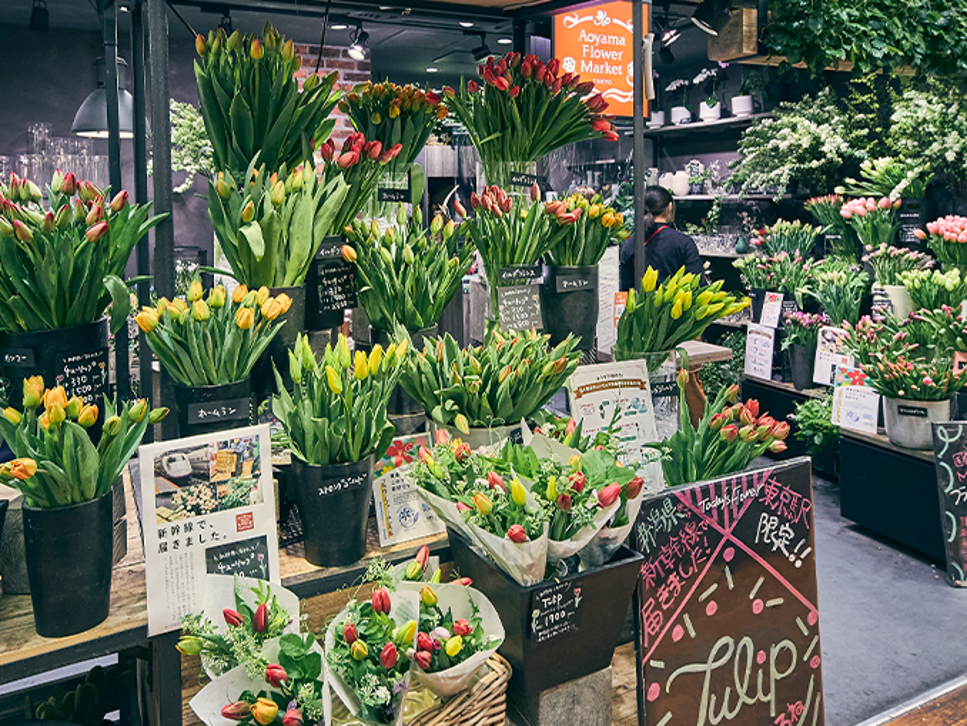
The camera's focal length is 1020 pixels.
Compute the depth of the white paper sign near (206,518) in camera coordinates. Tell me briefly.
Roughly 1.70 meters from the viewpoint.

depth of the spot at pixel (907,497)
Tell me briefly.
4.33 meters.

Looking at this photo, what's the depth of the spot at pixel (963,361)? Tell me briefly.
Looks like 4.05 meters.

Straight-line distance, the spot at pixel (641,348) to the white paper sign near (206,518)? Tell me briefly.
approx 1.13 meters

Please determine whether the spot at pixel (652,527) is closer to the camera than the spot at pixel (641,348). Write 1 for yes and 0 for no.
1

